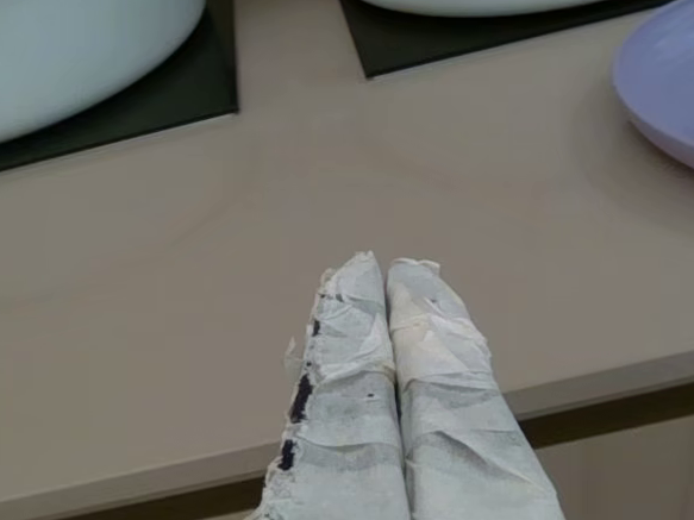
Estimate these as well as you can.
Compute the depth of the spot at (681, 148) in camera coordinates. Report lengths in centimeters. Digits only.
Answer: 34.7
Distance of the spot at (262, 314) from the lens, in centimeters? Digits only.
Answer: 34.8
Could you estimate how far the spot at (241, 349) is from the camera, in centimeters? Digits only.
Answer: 33.2
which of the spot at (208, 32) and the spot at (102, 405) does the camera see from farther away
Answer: spot at (208, 32)
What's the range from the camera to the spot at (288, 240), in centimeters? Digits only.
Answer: 38.7
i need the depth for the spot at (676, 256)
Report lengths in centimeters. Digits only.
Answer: 32.6
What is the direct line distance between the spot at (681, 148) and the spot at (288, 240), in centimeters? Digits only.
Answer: 18.4
